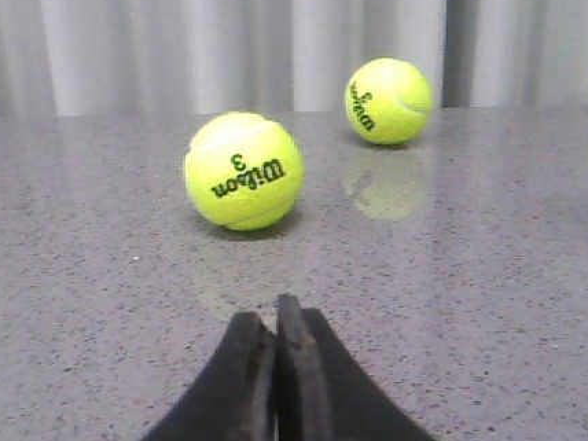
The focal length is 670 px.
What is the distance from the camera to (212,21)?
61.7 cm

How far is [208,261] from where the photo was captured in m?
0.357

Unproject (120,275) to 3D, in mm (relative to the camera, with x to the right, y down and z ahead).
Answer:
(-89, 28, 344)

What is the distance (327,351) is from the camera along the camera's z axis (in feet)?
0.339

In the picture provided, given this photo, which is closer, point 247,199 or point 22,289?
point 22,289

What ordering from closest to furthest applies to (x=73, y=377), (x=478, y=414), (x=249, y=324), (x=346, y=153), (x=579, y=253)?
(x=249, y=324) → (x=478, y=414) → (x=73, y=377) → (x=579, y=253) → (x=346, y=153)

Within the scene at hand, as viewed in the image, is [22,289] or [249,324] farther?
[22,289]

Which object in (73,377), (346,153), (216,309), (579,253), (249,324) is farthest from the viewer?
(346,153)

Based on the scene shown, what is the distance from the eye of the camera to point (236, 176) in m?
0.360

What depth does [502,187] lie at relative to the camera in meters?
0.453

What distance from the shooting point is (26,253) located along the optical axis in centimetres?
37.0

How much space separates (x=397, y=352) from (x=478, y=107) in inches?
17.94

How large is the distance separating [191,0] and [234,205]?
0.316m

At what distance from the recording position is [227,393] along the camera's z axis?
9.0 cm

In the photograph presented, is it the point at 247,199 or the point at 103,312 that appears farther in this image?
the point at 247,199

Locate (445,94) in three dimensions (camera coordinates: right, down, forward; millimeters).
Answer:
(155, -129, 690)

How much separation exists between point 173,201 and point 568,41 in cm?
45.3

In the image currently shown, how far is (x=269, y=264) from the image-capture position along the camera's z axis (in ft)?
1.157

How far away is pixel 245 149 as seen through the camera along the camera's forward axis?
1.187 ft

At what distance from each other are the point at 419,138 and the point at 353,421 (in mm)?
497

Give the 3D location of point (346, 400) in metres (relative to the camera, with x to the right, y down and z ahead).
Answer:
(0.007, 0.023, 0.087)

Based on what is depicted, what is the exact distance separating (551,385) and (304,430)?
0.197 m

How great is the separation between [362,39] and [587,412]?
0.480 metres
